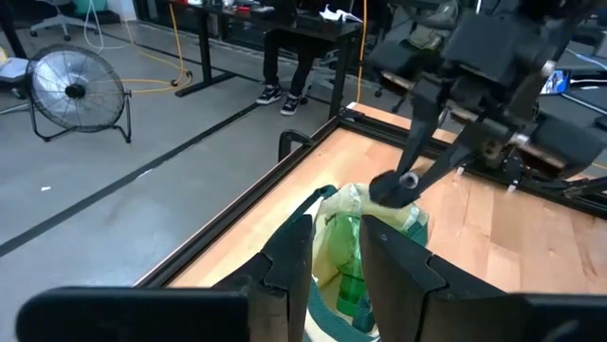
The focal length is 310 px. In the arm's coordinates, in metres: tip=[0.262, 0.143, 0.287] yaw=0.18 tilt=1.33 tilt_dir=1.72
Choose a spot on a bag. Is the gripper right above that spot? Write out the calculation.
Bag: pixel (355, 200)
Going straight down, the gripper lands: below the picture
Offset right in the picture ≈ 0.061 m
Offset up in the picture ≈ 0.194 m
Picture right, in the arm's axes = (cos(yaw), sin(yaw)) = (cos(0.18), sin(0.18)) = (0.984, 0.179)
Picture up, in the arm's axes = (-sin(yaw), cos(yaw)) = (-0.179, 0.984)
Move = offset right * picture right + offset up * picture up = 0.061 * (0.984, 0.179) + 0.194 * (-0.179, 0.984) = (0.025, 0.202) m
Goal = tip + move = (0.262, 0.143) + (0.025, 0.202) = (0.287, 0.345) m
Length of the move = sqrt(0.025^2 + 0.202^2) = 0.204 m
Lined up (within 0.02 m)? 0.204 >= 0.02, so no
